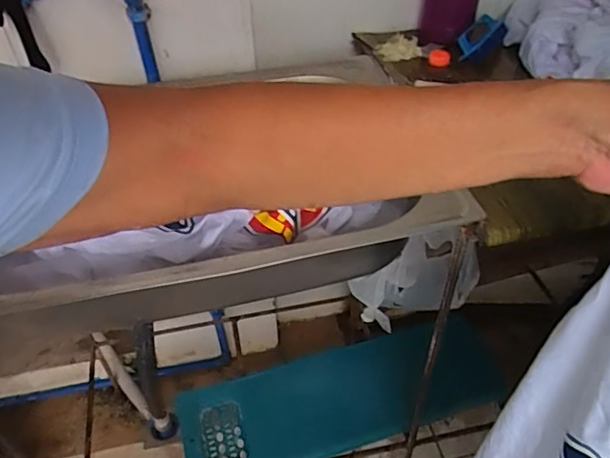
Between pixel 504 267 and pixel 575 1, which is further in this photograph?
pixel 504 267

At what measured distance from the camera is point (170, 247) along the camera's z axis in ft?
1.932

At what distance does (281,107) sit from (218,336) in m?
1.029

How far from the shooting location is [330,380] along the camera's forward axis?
40.32 inches

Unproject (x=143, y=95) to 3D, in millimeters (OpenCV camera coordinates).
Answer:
(-92, -76, 293)

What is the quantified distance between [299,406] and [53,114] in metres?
0.876

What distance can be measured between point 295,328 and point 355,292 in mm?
577

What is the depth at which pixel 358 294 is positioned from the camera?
922mm

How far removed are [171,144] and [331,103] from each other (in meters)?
0.093

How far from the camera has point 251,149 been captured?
0.295m

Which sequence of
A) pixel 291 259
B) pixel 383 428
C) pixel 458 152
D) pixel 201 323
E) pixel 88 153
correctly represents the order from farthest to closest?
pixel 201 323 → pixel 383 428 → pixel 291 259 → pixel 458 152 → pixel 88 153

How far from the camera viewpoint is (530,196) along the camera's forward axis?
0.579 metres

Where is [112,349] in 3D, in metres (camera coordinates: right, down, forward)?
(-0.475, 0.297, 1.273)

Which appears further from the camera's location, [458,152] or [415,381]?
[415,381]

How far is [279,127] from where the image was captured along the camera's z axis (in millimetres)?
291

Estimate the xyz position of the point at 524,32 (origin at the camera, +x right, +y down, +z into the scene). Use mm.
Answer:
(359, -321, 842)

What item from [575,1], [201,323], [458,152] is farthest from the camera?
[201,323]

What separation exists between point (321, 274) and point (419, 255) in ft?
1.087

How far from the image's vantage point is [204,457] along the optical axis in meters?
0.939

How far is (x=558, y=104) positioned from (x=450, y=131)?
5.5 centimetres

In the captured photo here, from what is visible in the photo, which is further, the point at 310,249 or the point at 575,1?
the point at 575,1

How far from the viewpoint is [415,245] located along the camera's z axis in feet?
2.803

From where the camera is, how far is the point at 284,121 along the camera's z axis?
292 mm
